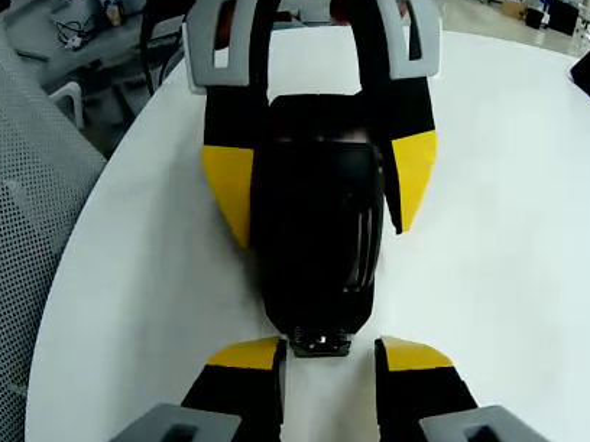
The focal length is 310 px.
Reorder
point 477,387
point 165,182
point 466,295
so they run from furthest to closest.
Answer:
1. point 165,182
2. point 466,295
3. point 477,387

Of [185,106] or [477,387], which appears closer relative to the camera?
[477,387]

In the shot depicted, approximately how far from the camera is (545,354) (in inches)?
4.25

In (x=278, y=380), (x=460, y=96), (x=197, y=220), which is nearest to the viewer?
(x=278, y=380)

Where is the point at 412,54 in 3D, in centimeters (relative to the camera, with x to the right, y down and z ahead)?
(4.6, -6.5, 10.1)

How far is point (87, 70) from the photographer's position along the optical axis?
1.202m

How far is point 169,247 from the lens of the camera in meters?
0.177

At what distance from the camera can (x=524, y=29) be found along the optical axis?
244.1 cm

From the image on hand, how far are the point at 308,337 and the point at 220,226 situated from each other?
3.77 inches

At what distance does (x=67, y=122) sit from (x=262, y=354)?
0.863 ft

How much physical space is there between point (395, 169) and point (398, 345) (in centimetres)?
6.9

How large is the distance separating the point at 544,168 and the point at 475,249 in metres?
0.114

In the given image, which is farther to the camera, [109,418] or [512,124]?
[512,124]

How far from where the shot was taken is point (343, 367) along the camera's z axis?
127 mm

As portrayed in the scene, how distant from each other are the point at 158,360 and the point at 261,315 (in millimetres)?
60

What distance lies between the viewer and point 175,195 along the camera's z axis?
20.3 cm

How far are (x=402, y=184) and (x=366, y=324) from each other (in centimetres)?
6.8

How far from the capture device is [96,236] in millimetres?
189

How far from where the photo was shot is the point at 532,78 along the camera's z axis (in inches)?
10.71

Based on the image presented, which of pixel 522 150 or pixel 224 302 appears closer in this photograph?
pixel 224 302

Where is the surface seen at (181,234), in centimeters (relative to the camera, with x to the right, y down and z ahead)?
(-7.1, 0.9, 18.2)

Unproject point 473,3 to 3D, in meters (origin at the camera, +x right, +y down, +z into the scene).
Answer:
(2.535, -3.113, 3.032)

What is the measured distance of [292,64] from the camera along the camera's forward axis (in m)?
0.309
